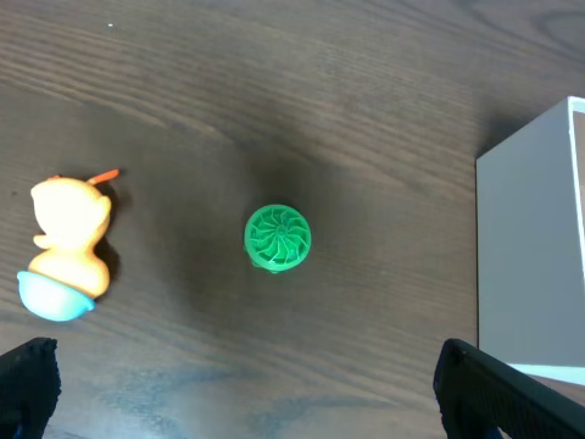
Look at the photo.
Operator: How far should you strafe to line up with the yellow duck toy seen at <63, 281>? I need it in centimetres.
Robot: left: 12 cm
Operator: Check whether the end effector's approach axis comes within 4 cm of the green round toy seen at <278, 235>. (yes/no)
Robot: no
Operator: Would the green round toy seen at <278, 235> remain out ahead of the end effector after it moves 10 cm forward? (yes/no)
Robot: yes
Operator: How far is it, along the gripper's heading, from the fingertips to the yellow duck toy seen at <63, 281>? I need it in centimetres.
Robot: 15 cm
